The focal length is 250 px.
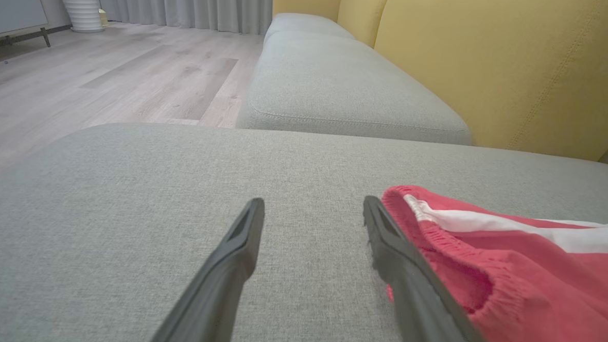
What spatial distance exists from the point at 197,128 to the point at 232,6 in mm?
3474

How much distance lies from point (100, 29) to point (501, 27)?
3.429m

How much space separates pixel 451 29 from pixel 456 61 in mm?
123

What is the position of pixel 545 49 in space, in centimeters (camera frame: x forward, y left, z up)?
(47.5, -48.4, 24.5)

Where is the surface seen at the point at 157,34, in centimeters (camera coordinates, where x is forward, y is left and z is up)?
(271.3, 155.1, 144.2)

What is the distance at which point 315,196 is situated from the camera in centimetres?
24.9

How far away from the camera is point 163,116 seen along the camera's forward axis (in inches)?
46.60

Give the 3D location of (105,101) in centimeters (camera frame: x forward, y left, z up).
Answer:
(125.5, 97.8, 34.5)

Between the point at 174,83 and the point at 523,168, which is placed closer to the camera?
the point at 523,168

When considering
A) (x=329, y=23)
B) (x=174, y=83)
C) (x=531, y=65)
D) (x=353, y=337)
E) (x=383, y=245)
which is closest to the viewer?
(x=383, y=245)

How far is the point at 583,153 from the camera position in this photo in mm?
544

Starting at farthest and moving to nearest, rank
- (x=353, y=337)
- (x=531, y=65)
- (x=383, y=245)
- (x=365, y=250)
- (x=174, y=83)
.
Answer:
(x=174, y=83)
(x=531, y=65)
(x=365, y=250)
(x=353, y=337)
(x=383, y=245)

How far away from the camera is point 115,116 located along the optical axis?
3.746ft

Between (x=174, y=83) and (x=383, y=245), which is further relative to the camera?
(x=174, y=83)

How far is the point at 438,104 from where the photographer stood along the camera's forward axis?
25.47 inches

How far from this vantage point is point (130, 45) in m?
2.240

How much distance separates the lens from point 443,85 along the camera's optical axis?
781mm

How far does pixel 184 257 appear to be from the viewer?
18.4 centimetres

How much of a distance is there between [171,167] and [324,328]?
0.224 m

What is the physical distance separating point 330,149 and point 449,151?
7.43 inches

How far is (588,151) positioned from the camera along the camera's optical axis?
0.543 metres

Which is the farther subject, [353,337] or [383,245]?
[353,337]

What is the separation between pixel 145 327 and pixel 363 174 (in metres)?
0.237
